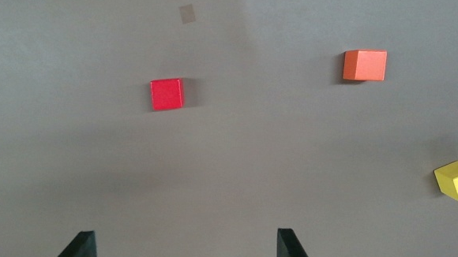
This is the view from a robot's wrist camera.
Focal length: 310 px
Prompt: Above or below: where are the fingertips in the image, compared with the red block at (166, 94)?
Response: Below.

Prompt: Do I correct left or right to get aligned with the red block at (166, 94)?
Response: Left.

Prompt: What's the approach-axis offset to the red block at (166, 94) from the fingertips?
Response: 13.8 in.

